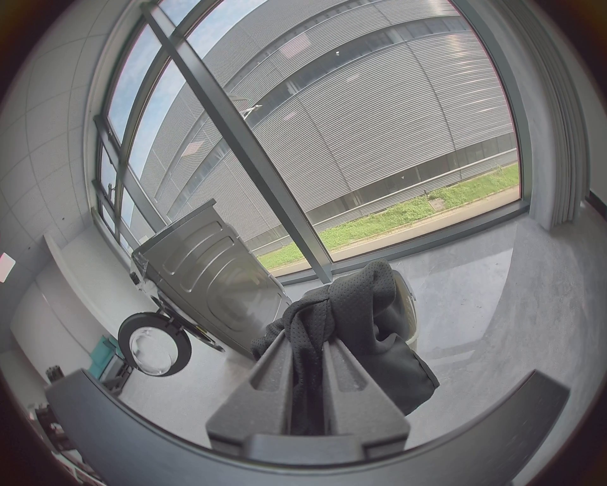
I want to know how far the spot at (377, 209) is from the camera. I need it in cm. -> 89.8 centimeters
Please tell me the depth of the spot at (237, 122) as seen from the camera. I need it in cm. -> 71.5 centimeters
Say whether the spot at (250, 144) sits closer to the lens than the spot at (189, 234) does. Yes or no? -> no
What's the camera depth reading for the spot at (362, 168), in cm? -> 77.3 centimeters
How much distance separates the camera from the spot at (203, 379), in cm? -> 85.5 centimeters
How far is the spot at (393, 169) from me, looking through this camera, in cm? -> 73.8 centimeters
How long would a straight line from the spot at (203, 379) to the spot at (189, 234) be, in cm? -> 112.6 centimeters
